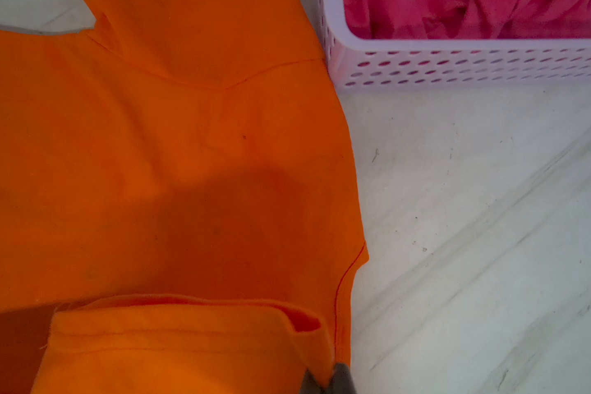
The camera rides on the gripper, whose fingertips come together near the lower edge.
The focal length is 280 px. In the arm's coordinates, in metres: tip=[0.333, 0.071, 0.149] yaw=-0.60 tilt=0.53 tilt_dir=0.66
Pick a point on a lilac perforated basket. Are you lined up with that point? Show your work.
Lilac perforated basket: pixel (467, 63)
Going straight down, the gripper lands at: (297, 297)
Gap right in the picture ~ 0.118 m
Gap up in the picture ~ 0.164 m
Picture right, in the arm's axes = (cos(yaw), sin(yaw)) = (cos(-0.60), sin(-0.60)) = (0.825, -0.565)
Picture up, in the arm's axes = (-sin(yaw), cos(yaw)) = (0.565, 0.825)
Move = gap right * picture right + gap up * picture up = 0.118 * (0.825, -0.565) + 0.164 * (0.565, 0.825) = (0.190, 0.069) m
Goal = tip + move = (0.333, 0.071) + (0.190, 0.069) = (0.523, 0.140) m
Distance to move = sqrt(0.190**2 + 0.069**2) = 0.202 m
Lined up (within 0.02 m)? 0.202 >= 0.02, so no
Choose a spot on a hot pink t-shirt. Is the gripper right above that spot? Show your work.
Hot pink t-shirt: pixel (467, 8)
Going straight down, the gripper lands at: (297, 297)
Gap right in the picture ~ 0.128 m
Gap up in the picture ~ 0.212 m
Picture right, in the arm's axes = (cos(yaw), sin(yaw)) = (cos(-0.60), sin(-0.60)) = (0.825, -0.565)
Picture up, in the arm's axes = (-sin(yaw), cos(yaw)) = (0.565, 0.825)
Move = gap right * picture right + gap up * picture up = 0.128 * (0.825, -0.565) + 0.212 * (0.565, 0.825) = (0.225, 0.103) m
Goal = tip + move = (0.333, 0.071) + (0.225, 0.103) = (0.558, 0.174) m
Distance to move = sqrt(0.225**2 + 0.103**2) = 0.247 m
Lined up (within 0.02 m)? 0.247 >= 0.02, so no
